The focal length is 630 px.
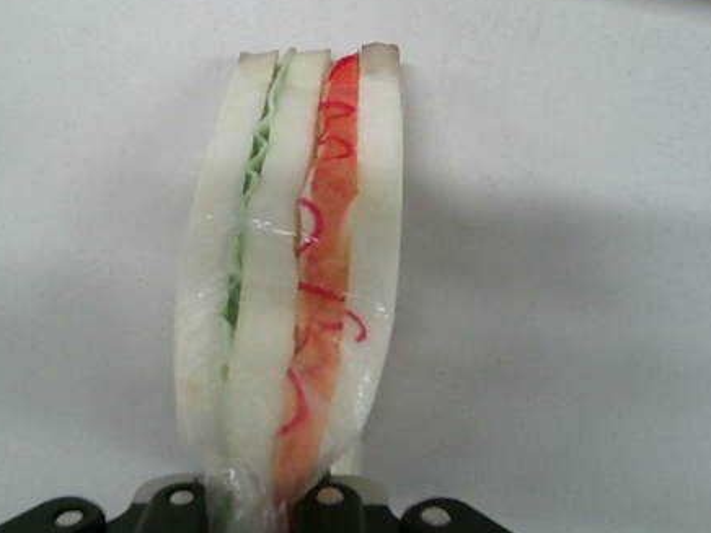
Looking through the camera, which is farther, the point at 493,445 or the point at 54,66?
the point at 493,445

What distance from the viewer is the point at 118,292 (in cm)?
22.0

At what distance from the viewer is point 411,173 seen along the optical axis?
20.7cm

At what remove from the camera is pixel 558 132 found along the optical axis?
0.204 metres

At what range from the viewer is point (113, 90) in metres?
0.200

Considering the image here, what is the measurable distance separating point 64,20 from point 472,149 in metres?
0.137

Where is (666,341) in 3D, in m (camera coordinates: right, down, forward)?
(0.106, 0.026, 0.223)

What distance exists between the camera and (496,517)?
9.57 inches

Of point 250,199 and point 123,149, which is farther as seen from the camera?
point 123,149

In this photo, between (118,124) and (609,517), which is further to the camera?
(609,517)

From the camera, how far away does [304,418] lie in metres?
0.126

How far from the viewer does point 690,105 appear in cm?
20.1

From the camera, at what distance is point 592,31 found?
0.640 feet

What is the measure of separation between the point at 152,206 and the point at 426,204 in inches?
3.63

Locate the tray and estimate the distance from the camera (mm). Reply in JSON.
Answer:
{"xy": [612, 170], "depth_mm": 207}

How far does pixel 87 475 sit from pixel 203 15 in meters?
0.175

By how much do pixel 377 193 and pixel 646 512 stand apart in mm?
174

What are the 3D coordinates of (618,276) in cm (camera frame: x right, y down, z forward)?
(8.8, 0.3, 21.7)
